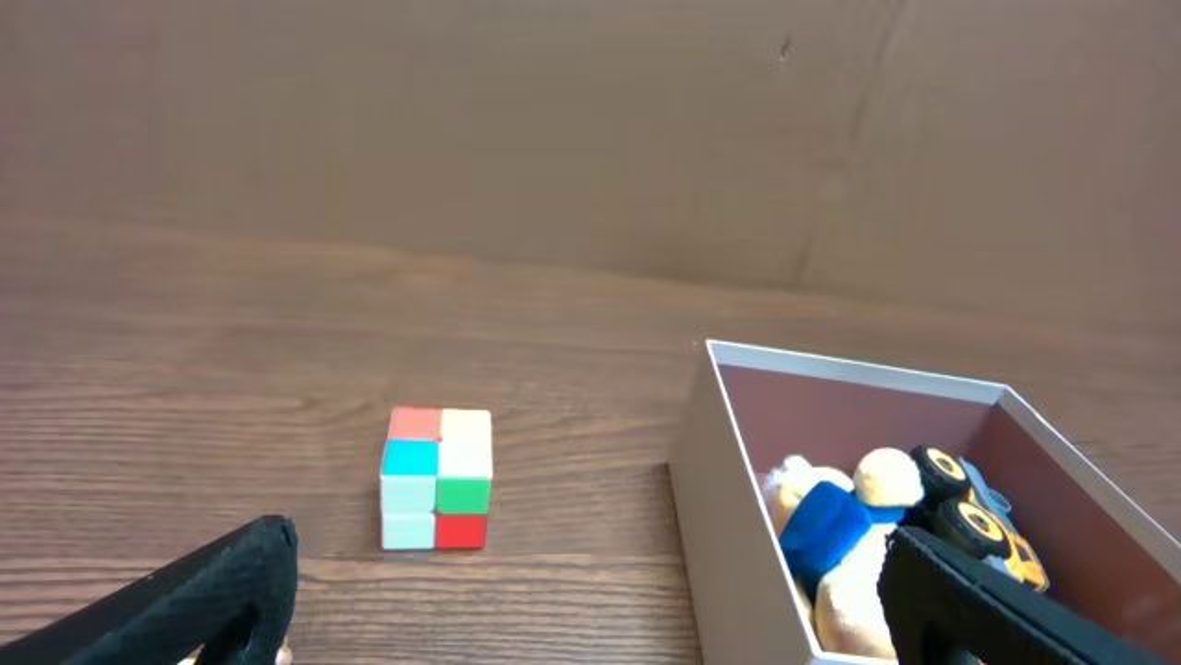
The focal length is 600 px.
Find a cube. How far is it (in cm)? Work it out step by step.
Position in the image: (436, 459)
Edge pixels: (436, 409), (436, 547)
Size in the image = 547 − 409 = 138 px
Physical size ≈ 6.7 cm
Depth = focal length × physical size / size in the image = 600 × 6.7 / 138 = 29.1 cm
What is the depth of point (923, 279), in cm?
70.4
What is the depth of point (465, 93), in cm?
52.6
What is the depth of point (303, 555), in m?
0.279
